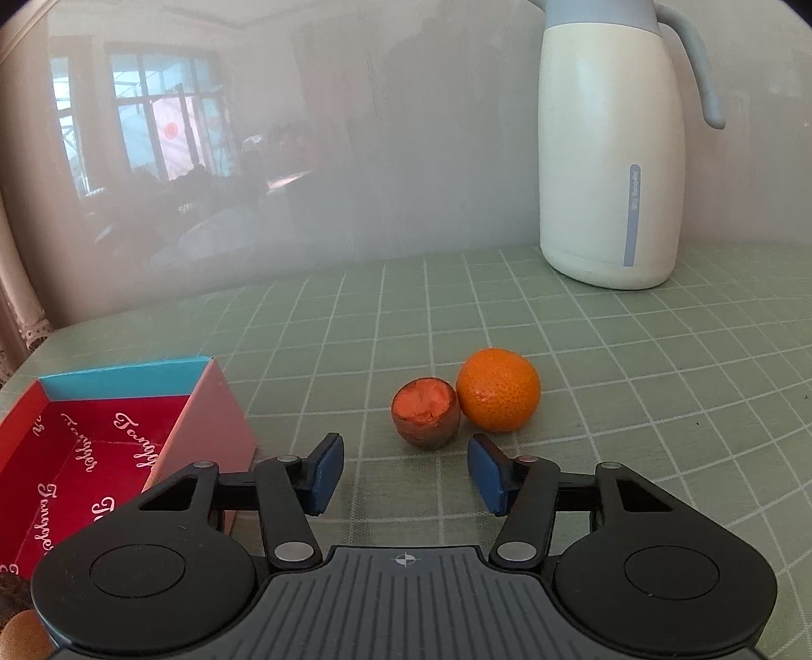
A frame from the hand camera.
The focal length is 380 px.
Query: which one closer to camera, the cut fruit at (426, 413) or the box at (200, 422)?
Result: box
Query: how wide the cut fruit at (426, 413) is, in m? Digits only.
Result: 0.030
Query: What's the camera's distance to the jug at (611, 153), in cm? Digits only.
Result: 21.2
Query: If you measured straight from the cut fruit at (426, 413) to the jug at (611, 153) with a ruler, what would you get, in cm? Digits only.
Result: 22.1
